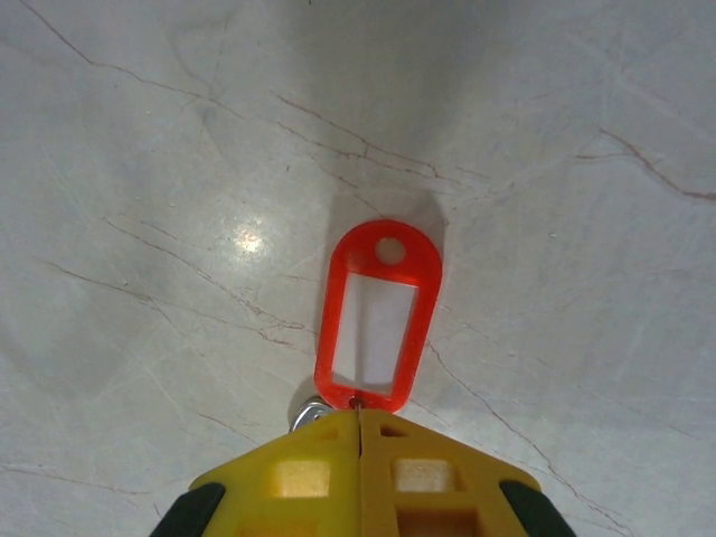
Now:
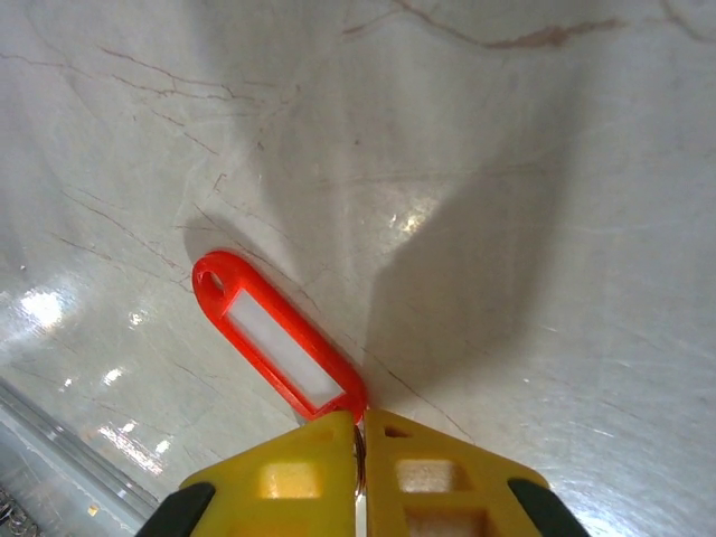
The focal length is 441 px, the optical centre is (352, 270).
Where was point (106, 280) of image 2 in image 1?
[128, 321]
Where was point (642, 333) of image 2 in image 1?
[713, 381]
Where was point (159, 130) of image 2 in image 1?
[319, 185]
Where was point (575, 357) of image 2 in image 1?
[660, 396]
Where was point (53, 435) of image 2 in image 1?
out of view
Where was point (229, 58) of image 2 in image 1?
[449, 146]
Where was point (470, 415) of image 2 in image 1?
[555, 442]
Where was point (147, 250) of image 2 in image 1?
[225, 294]
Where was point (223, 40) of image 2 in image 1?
[450, 130]
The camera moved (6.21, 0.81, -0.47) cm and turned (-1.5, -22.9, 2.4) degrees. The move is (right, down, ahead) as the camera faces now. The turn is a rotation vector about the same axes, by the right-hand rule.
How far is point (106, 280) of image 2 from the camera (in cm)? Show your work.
In image 1: (128, 321)
Lens distortion: small
Without the rotation = (128, 321) rotated by (1.5, 22.9, -2.4) degrees = (323, 309)
Shift in x = 323 - 106 = 217 px
Pixels from centre = 323 - 352 = -29 px
Depth = (focal length * move right - pixels from centre * move ahead) / shift = (441 * 6.21 - (-29) * (-0.47)) / 217 = (2738.61 - 13.63) / 217 = 2724.98 / 217 = 12.6 cm
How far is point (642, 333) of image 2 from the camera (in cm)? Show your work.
In image 1: (713, 381)
Lens distortion: small
Without the rotation = (713, 381) rotated by (1.5, 22.9, -2.4) degrees = (1191, 407)
Shift in x = 1191 - 642 = 549 px
Pixels from centre = 1191 - 352 = 839 px
Depth = (focal length * move right - pixels from centre * move ahead) / shift = (441 * 6.21 - 839 * (-0.47)) / 549 = (2738.61 - (-394.33)) / 549 = 3132.94 / 549 = 5.7 cm
